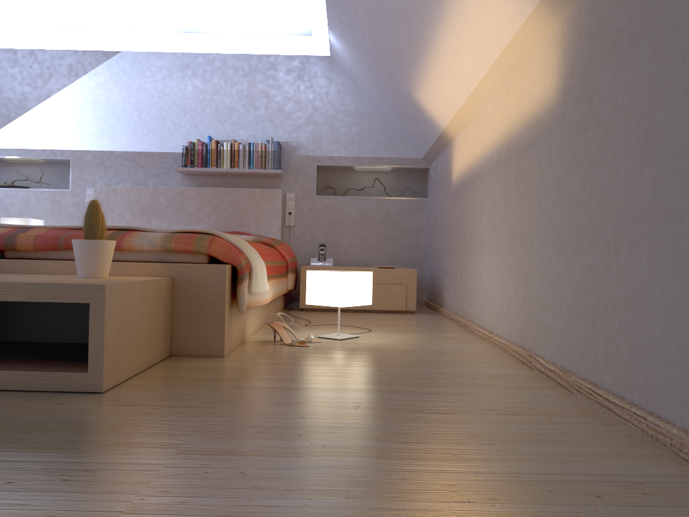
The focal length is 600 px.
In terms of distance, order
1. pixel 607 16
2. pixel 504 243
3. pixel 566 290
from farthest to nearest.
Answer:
pixel 504 243
pixel 566 290
pixel 607 16

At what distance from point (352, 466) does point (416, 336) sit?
6.57ft

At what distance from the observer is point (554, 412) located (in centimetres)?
157

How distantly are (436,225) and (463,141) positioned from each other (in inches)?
46.7

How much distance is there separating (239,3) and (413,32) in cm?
201

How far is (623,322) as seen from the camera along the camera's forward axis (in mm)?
1548

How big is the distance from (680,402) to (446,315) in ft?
9.35

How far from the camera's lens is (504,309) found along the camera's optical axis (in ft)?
8.90

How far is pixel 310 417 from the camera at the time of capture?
1475 millimetres

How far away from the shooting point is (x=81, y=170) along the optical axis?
535 centimetres

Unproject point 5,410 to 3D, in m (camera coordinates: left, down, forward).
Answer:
(0.83, 0.37, 1.46)

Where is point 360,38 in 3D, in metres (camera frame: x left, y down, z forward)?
(-0.11, -1.54, 4.19)

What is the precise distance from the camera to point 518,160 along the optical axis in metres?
2.55

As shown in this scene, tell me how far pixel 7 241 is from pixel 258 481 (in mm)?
1866

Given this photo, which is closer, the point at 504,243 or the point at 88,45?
the point at 504,243

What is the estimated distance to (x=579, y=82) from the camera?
1884mm

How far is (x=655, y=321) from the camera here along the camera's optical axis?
1.39m

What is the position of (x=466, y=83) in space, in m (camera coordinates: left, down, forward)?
(-0.65, -0.94, 3.20)

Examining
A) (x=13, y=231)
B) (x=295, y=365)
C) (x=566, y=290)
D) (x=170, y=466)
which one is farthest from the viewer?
(x=13, y=231)

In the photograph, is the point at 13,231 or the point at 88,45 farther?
the point at 88,45

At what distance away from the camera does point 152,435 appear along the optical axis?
1.30 meters

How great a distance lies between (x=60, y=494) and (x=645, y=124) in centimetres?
147

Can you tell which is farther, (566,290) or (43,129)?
(43,129)
